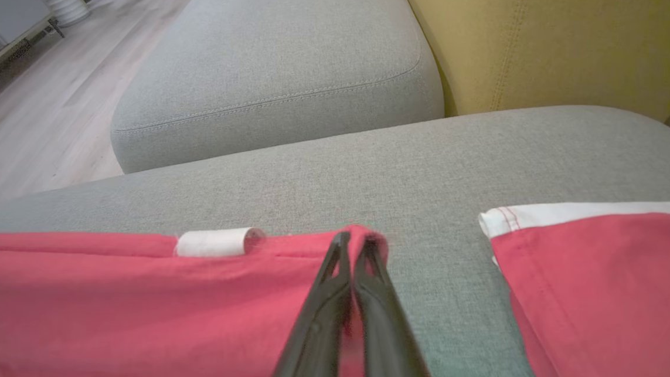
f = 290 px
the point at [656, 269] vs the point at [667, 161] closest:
The point at [656, 269]
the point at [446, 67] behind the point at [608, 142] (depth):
25 centimetres
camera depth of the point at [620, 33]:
29 centimetres
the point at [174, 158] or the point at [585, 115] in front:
The point at [585, 115]
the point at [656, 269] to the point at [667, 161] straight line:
16 centimetres
